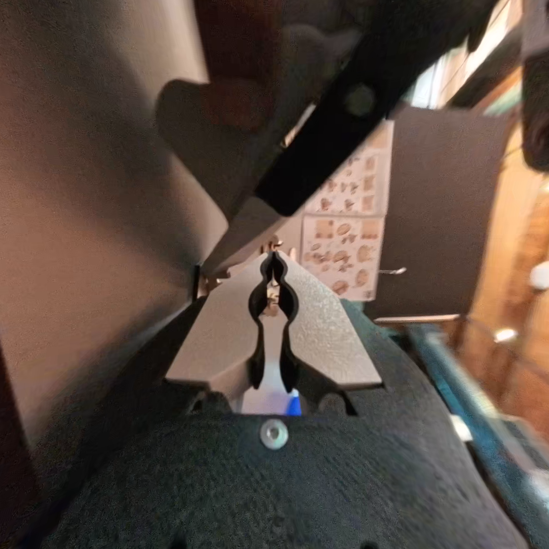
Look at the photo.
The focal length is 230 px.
quick check: the dark board at (439, 208) or point (524, 241) closer to cam? Use a full sentence.
Looking at the dark board at (439, 208) and point (524, 241), what sits nearer the lens is the dark board at (439, 208).

what is distance between point (429, 393) and the dark board at (439, 208)
Use a full sentence.
Point (429, 393) and the dark board at (439, 208) are 22.5 inches apart.

Find out if point (538, 391) is farther than 72 inches from the camera
Yes.

What's the z-distance of point (226, 313) from the camera? Use a full sentence.
In this image, the depth of point (226, 313) is roughly 3.4 inches.

What depth does the camera see point (412, 520) at? Use a full sentence.
The distance between the lens and point (412, 520) is 1.5 inches.

How far does point (429, 393) lie from the point of view of this shot? Use a full sentence.
Measured from the camera, point (429, 393) is 2.4 inches away.

Point (273, 129) and point (296, 444): which one is nearer to the camera? Use a full sentence.
Comparing how far point (273, 129) and point (296, 444) are from the camera, the nearer is point (296, 444).

